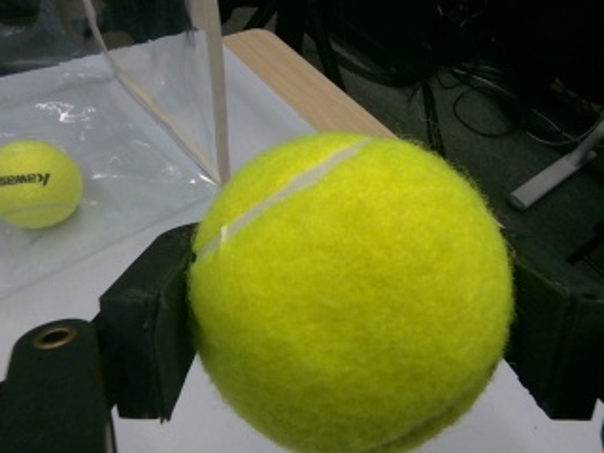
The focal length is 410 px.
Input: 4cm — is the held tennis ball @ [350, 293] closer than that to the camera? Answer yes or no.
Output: No
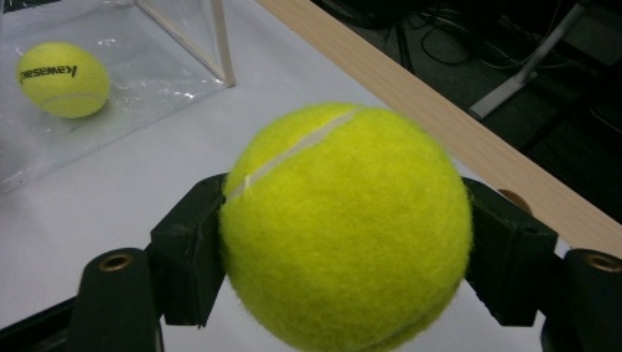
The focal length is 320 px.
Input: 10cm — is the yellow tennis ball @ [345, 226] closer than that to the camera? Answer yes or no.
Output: Yes
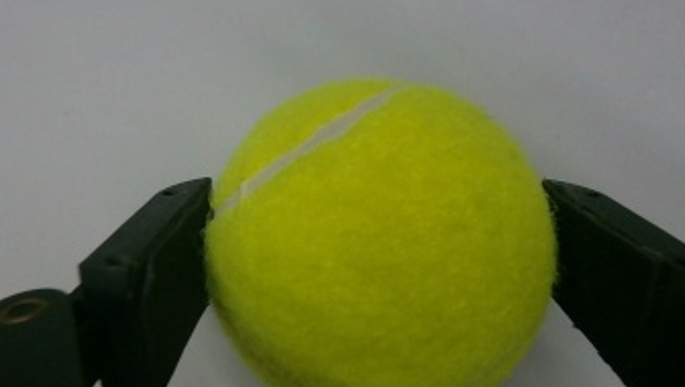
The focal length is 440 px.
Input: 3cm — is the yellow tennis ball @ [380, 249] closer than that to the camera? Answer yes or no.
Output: No
